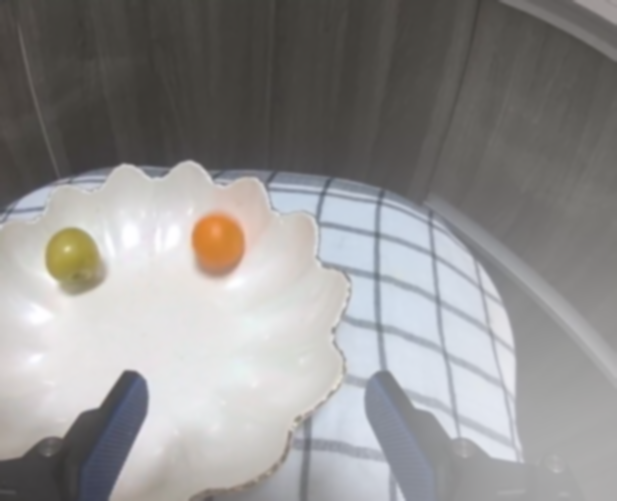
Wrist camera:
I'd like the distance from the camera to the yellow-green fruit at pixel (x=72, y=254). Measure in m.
0.223
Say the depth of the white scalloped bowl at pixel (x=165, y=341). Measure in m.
0.236
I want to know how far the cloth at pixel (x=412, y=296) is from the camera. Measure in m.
0.300
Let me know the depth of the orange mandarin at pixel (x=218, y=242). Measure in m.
0.266
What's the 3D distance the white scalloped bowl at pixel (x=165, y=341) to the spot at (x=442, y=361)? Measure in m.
0.213
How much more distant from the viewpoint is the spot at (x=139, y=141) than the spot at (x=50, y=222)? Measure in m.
0.294
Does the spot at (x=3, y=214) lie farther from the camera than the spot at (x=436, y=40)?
no
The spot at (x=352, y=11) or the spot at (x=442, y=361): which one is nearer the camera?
spot at (x=442, y=361)
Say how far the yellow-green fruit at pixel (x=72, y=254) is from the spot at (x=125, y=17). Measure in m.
0.398
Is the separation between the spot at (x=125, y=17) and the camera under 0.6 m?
yes
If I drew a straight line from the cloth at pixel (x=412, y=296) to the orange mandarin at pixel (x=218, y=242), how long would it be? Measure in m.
0.170
